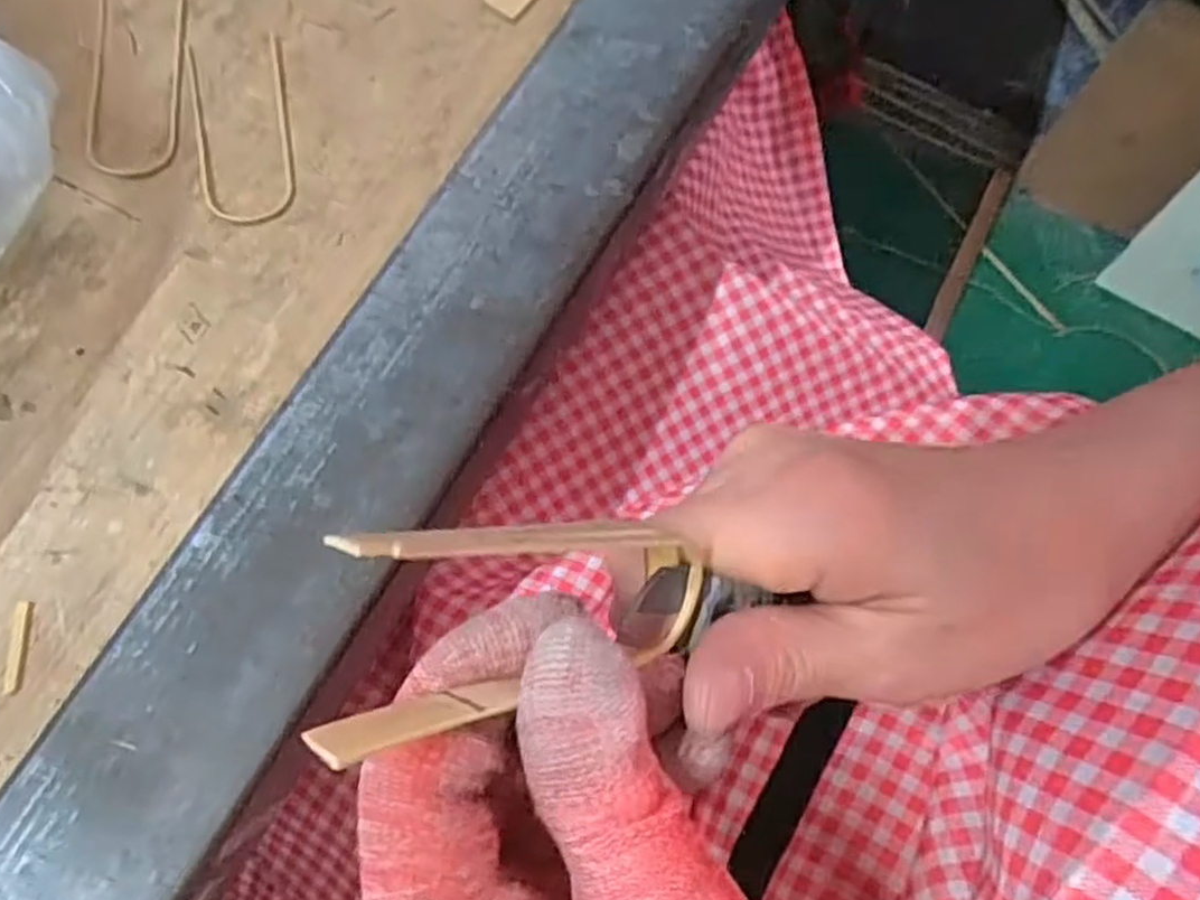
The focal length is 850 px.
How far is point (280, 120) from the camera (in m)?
0.287
